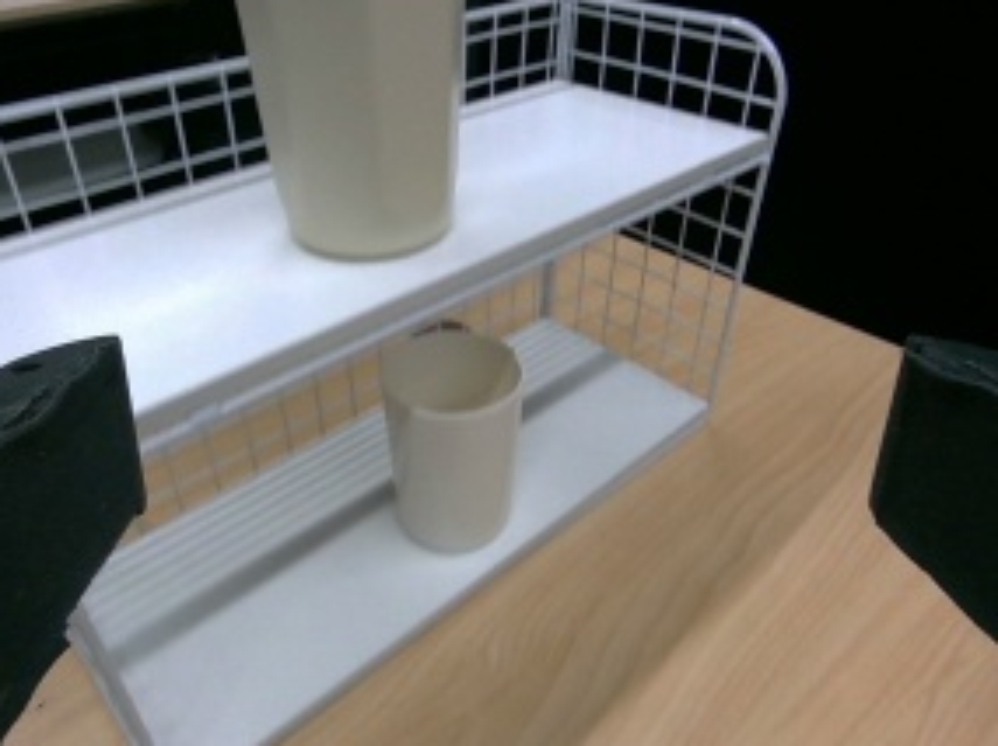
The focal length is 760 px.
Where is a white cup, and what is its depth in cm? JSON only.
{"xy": [449, 373], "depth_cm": 40.5}
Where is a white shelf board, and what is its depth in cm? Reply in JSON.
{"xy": [253, 604], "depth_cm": 39.4}
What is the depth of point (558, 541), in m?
0.446
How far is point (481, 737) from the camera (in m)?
0.353
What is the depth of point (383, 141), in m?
0.266
